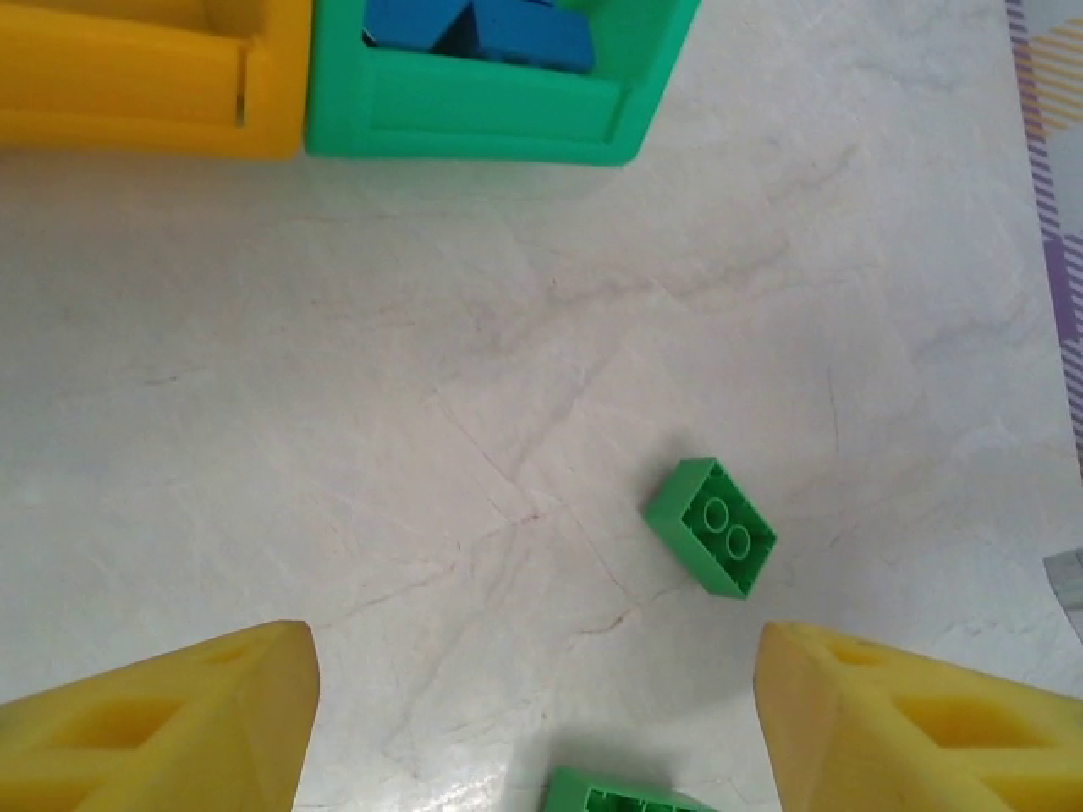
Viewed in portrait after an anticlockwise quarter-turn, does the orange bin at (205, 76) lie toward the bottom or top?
Bottom
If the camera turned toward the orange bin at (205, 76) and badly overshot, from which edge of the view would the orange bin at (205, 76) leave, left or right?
Right
